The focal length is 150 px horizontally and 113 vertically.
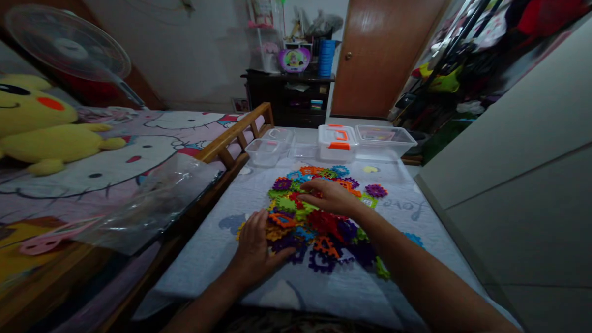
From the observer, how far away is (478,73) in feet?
3.081

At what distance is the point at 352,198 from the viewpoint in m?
0.271

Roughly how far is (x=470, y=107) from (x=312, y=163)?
1.282m

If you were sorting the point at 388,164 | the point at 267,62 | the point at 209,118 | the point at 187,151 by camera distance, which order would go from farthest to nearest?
the point at 267,62 > the point at 209,118 > the point at 187,151 > the point at 388,164

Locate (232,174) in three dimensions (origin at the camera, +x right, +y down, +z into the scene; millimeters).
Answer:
(-270, 46, 685)

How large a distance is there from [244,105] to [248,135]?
199.7cm

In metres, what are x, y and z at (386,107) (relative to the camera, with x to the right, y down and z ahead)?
(1.295, -1.117, 2.018)

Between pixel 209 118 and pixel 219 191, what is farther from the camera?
pixel 209 118

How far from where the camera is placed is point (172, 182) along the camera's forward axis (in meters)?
0.403

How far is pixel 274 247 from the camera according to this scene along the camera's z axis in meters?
0.334

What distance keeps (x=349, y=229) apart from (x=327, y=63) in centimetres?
181.0

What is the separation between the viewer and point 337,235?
0.329m

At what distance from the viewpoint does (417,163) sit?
1396 mm

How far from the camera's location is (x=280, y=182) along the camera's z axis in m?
0.481

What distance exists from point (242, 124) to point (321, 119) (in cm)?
134.5

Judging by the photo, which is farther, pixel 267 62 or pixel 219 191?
pixel 267 62

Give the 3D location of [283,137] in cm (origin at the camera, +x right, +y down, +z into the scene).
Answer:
(-5.0, -15.9, 62.3)

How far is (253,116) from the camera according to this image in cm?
80.6

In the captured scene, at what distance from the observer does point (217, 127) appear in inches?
38.78

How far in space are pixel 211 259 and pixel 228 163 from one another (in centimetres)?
44.9

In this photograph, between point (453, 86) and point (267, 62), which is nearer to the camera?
point (453, 86)

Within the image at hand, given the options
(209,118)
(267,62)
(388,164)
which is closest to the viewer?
(388,164)

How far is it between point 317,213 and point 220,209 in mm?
267
